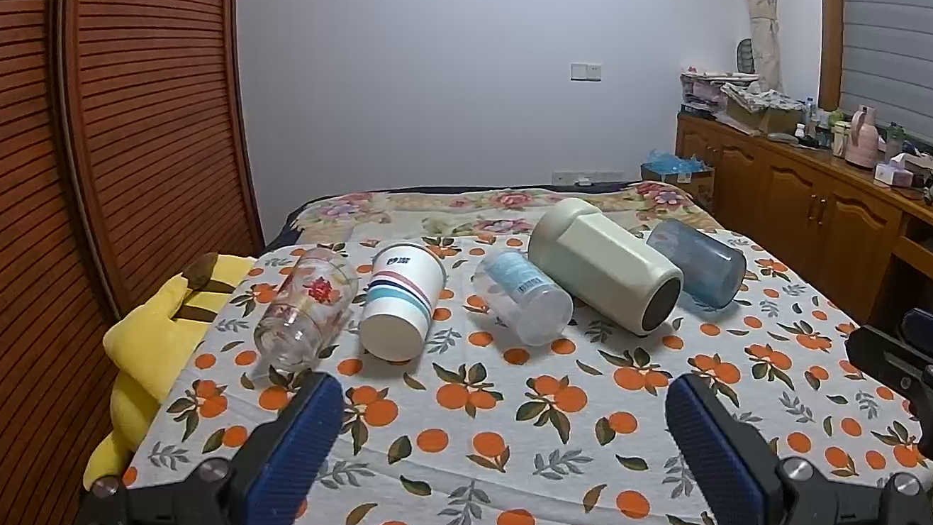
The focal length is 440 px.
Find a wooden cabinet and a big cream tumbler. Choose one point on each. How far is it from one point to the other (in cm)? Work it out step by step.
Wooden cabinet: at (816, 206), depth ~ 135.7 cm
Big cream tumbler: at (603, 277), depth ~ 36.6 cm
Offset in the image plane ~ 112.2 cm
Depth offset = 135.7 - 36.6 = 99.1 cm
Total distance = sqrt(offset in the image plane**2 + depth offset**2) = sqrt(112.2**2 + 99.1**2) = 149.7 cm
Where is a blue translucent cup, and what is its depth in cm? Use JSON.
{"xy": [699, 266], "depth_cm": 40.4}
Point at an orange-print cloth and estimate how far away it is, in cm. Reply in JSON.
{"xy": [483, 461], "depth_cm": 25.2}
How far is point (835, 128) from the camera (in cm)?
142.5
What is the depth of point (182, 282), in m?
0.534
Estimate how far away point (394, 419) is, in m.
0.281
